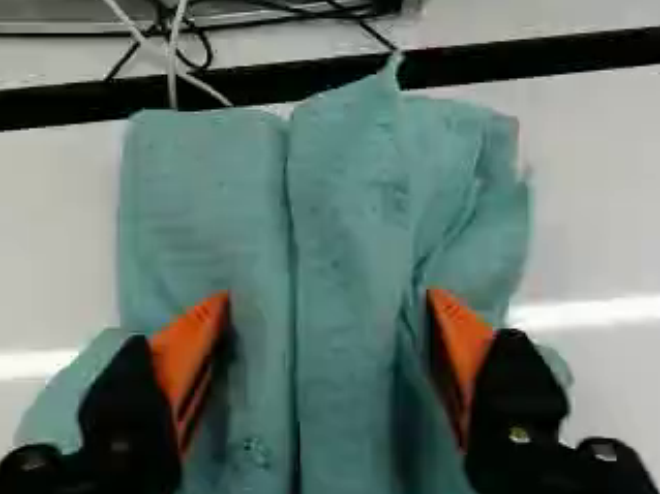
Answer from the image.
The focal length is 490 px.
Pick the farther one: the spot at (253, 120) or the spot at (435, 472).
The spot at (253, 120)

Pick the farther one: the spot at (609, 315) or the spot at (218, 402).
The spot at (609, 315)

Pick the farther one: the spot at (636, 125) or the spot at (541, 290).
The spot at (636, 125)

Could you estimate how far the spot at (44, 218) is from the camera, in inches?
About 9.2 inches

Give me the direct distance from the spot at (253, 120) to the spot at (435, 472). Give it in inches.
About 5.5 inches

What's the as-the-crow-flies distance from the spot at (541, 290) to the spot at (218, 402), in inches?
About 5.5 inches

